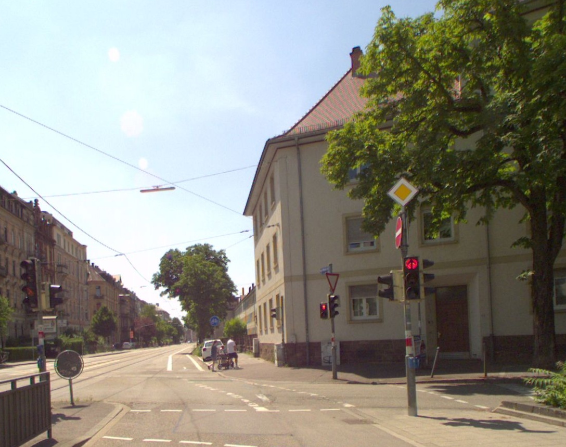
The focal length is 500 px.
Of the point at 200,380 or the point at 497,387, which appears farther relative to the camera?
the point at 200,380

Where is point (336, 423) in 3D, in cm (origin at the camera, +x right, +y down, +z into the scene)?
(96, 356, 900)

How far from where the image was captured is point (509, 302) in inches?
836

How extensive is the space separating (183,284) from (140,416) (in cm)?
4801

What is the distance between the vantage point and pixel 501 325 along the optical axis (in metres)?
21.2

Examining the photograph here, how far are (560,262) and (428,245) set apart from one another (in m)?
4.48

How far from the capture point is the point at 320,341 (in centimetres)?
2264

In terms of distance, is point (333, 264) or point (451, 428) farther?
point (333, 264)

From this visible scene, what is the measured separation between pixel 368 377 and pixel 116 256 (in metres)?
13.1

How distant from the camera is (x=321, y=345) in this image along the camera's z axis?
2251cm

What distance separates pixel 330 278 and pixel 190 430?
37.2ft

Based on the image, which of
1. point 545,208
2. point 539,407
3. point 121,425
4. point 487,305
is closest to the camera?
point 121,425

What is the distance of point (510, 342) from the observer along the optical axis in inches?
822

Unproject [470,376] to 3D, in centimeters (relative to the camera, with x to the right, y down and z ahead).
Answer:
(576, 478, 1659)

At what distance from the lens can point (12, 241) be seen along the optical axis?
56468 millimetres

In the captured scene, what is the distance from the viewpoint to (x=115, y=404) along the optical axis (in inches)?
426

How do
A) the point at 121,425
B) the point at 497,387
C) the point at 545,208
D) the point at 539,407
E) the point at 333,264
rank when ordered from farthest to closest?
the point at 333,264, the point at 545,208, the point at 497,387, the point at 539,407, the point at 121,425

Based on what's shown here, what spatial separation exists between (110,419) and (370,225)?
10853 millimetres

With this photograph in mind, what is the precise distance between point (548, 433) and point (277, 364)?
651 inches

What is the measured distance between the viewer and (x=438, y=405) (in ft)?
36.3

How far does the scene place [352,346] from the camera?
22552mm

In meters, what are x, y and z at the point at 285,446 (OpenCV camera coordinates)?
(0.06, 3.14, 6.96)

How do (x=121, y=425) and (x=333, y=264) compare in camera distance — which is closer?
(x=121, y=425)
